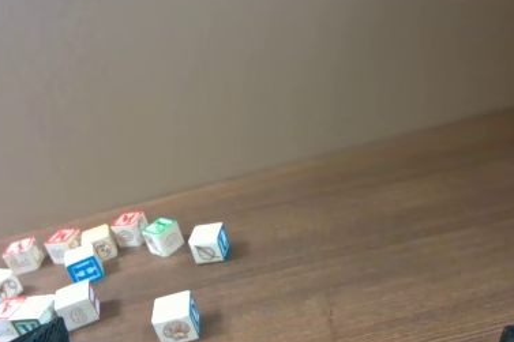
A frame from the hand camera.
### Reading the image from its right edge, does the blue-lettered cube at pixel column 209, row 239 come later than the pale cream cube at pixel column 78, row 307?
no

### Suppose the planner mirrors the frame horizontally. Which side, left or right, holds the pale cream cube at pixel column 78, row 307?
right

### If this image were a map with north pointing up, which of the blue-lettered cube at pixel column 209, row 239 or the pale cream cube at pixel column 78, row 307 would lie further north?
the blue-lettered cube

